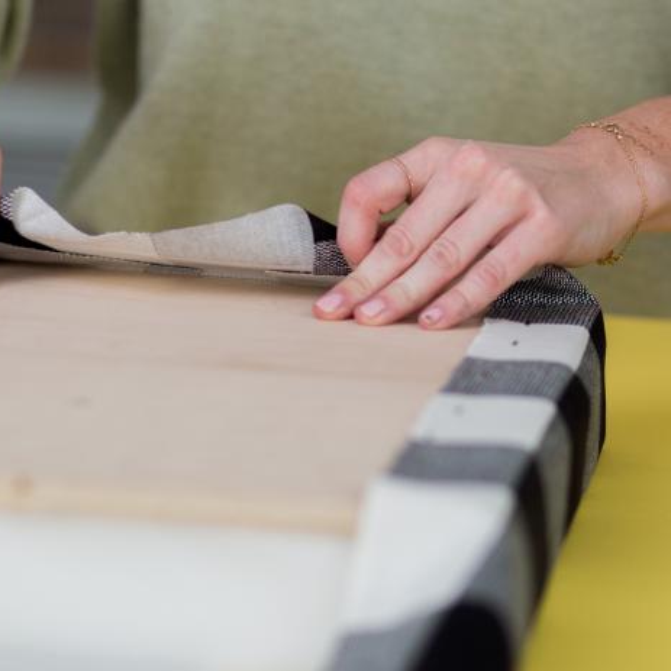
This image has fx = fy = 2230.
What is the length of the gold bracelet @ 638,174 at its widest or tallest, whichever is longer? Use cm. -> Around 6.0 cm
